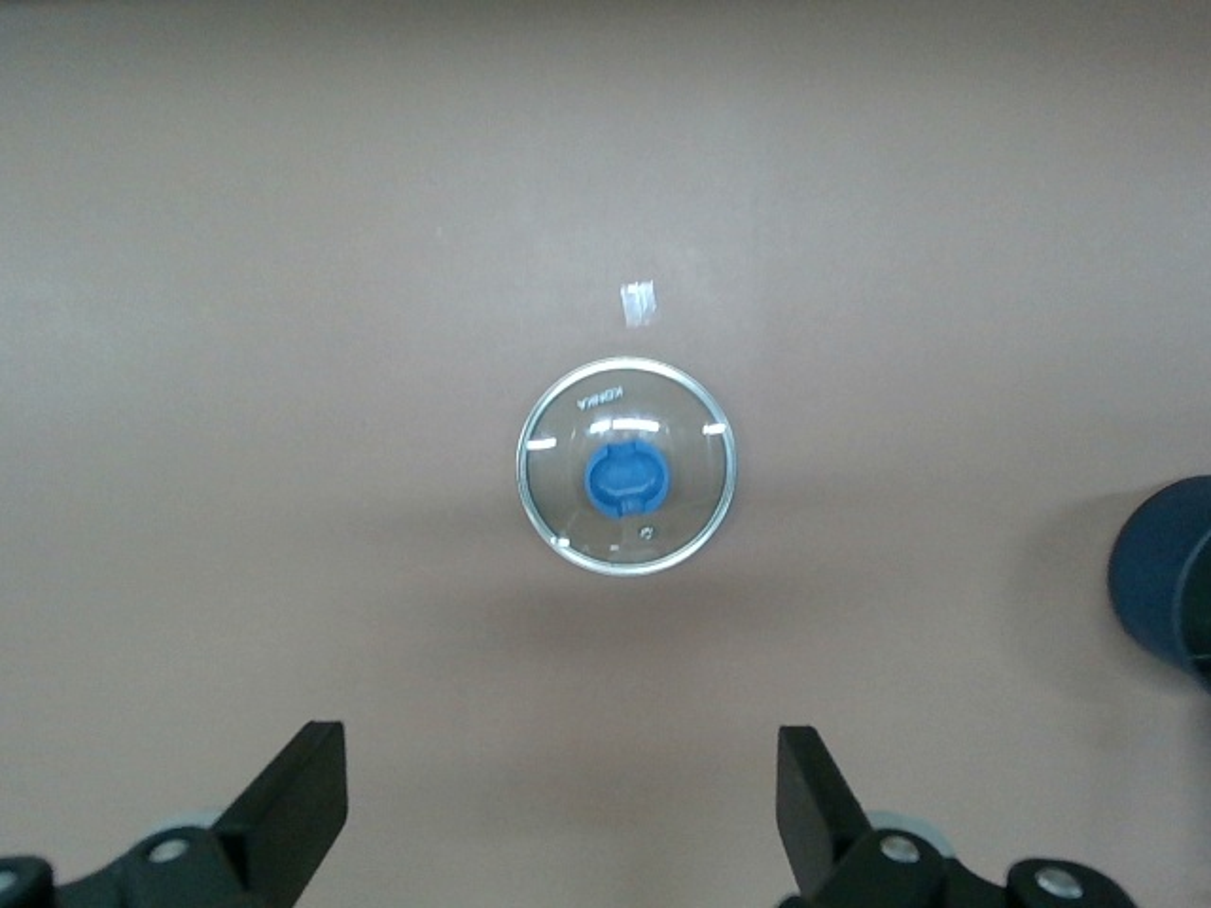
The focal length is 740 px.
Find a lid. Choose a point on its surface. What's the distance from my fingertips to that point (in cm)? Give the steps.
Where the fingertips would meet: pixel (565, 739), depth ~ 16.4 cm
Lid: pixel (625, 468), depth ~ 54.4 cm
Ahead = object depth - fingertip depth = 54.4 - 16.4 = 38.0 cm
Right of the fingertips ~ 2.1 cm
Down from the fingertips ~ -5.8 cm
Straight-line distance = sqrt(ahead**2 + right**2 + down**2) = sqrt(38.0**2 + 2.1**2 + (-5.8)**2) = 38.5 cm
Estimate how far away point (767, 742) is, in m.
0.612
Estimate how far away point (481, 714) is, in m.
0.616
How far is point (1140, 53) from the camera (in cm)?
53.8
